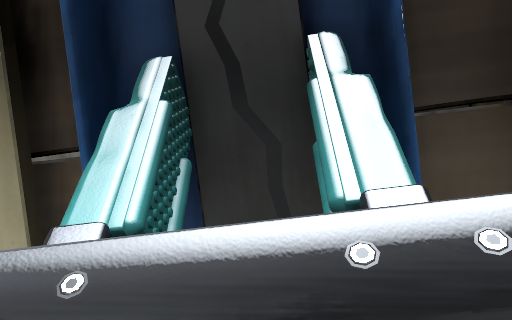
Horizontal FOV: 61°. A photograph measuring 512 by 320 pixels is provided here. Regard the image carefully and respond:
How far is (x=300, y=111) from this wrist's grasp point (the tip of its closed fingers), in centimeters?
2.2

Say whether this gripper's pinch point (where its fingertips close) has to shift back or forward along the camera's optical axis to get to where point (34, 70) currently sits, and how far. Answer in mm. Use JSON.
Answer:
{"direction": "forward", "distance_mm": 25}

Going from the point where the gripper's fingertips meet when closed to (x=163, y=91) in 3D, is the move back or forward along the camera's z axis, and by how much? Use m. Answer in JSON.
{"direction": "back", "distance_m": 0.023}

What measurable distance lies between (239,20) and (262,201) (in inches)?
2.49

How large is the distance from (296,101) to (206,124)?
3.2 cm

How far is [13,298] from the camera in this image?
0.065 m

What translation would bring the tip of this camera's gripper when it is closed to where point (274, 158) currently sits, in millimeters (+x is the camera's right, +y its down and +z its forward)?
(10, 27, 0)

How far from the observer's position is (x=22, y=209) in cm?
15.7

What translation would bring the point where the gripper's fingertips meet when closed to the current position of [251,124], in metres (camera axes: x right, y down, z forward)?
(0.002, 0.015, 0.001)

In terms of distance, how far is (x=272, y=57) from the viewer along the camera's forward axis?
0.493ft

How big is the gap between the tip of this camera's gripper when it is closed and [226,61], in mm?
10

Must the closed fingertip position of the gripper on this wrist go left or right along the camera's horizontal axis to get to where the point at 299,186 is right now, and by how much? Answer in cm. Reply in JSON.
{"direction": "right", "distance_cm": 1.9}

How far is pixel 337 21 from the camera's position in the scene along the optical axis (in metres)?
0.161

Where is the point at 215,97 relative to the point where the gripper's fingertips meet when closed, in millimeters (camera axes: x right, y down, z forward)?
(-11, 5, 1)

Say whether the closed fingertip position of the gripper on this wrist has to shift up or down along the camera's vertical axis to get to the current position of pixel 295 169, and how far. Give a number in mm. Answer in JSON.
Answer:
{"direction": "down", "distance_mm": 30}

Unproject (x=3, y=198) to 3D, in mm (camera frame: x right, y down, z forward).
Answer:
(-91, 14, 157)

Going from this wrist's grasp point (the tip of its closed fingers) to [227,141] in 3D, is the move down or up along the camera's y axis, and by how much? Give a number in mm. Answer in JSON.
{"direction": "down", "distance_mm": 21}

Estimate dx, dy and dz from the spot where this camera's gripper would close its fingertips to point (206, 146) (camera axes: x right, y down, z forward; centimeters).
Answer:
(-1.4, 2.2, 0.3)

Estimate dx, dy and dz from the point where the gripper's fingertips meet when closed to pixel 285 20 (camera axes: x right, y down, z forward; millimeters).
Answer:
(14, -20, -2)
